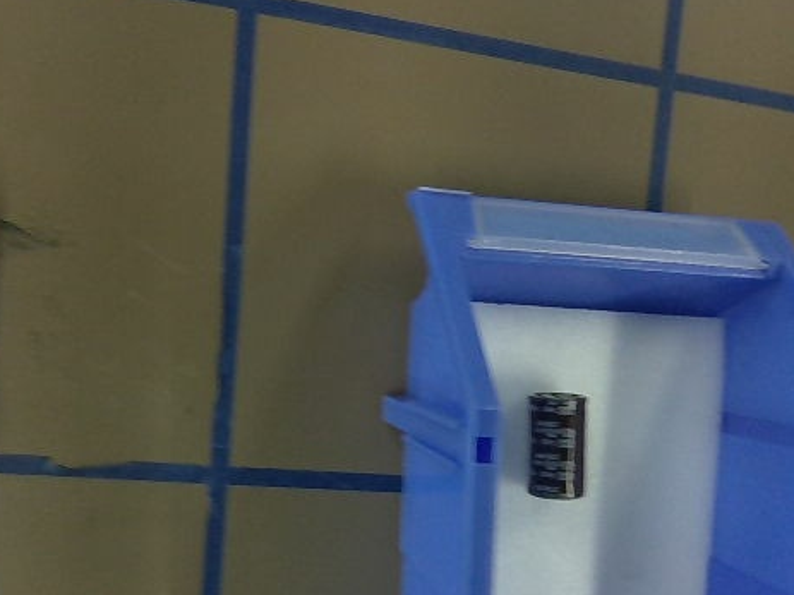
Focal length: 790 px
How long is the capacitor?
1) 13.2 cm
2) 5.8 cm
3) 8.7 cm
2)
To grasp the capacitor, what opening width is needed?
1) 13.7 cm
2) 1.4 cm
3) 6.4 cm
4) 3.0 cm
4)
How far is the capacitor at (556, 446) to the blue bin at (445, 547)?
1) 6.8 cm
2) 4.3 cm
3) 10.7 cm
3)
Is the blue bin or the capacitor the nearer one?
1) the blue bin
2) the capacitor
1)
